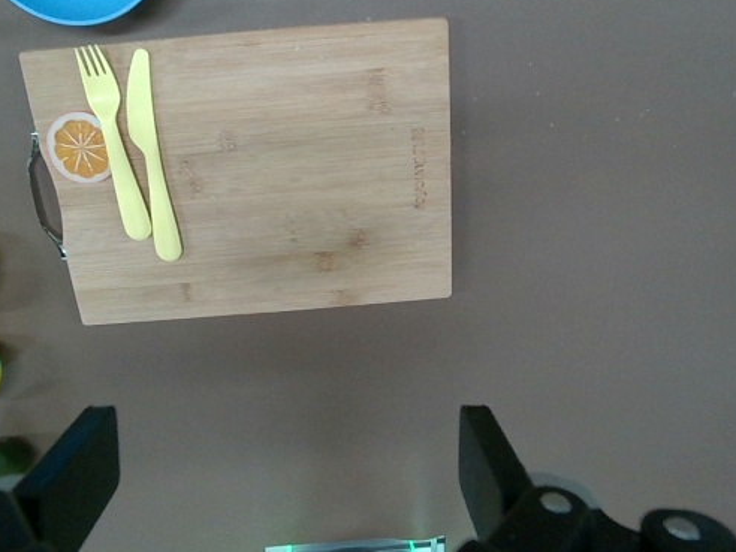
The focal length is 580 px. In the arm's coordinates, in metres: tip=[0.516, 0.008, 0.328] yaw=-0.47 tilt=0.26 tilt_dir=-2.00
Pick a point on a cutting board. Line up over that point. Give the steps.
Cutting board: pixel (307, 136)
Going straight down, the gripper lands at: (308, 142)
Error right in the picture ≈ 0.000 m
Error up in the picture ≈ 0.004 m
Picture right, in the arm's axes = (cos(yaw), sin(yaw)) = (cos(-0.47), sin(-0.47)) = (0.892, -0.453)
Picture up, in the arm's axes = (-sin(yaw), cos(yaw)) = (0.453, 0.892)
Move = error right × picture right + error up × picture up = 0.000 × (0.892, -0.453) + 0.004 × (0.453, 0.892) = (0.002, 0.004) m
New position = tip + move = (0.516, 0.008) + (0.002, 0.004) = (0.518, 0.012) m
Distance to move = √(0.002² + 0.004²) = 0.004 m
Lined up to begin with (within 0.02 m)? 0.004 < 0.02, so yes
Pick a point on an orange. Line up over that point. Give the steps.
Orange: pixel (77, 144)
Going straight down, the gripper lands at: (308, 142)
Error right in the picture ≈ -0.182 m
Error up in the picture ≈ 0.004 m
Picture right, in the arm's axes = (cos(yaw), sin(yaw)) = (cos(-0.47), sin(-0.47)) = (0.892, -0.453)
Picture up, in the arm's axes = (-sin(yaw), cos(yaw)) = (0.453, 0.892)
Move = error right × picture right + error up × picture up = -0.182 × (0.892, -0.453) + 0.004 × (0.453, 0.892) = (-0.161, 0.086) m
New position = tip + move = (0.516, 0.008) + (-0.161, 0.086) = (0.355, 0.094) m
Distance to move = √((-0.161)² + 0.086²) = 0.183 m
Lined up to begin with (within 0.02 m)? 0.183 ≥ 0.02, so no
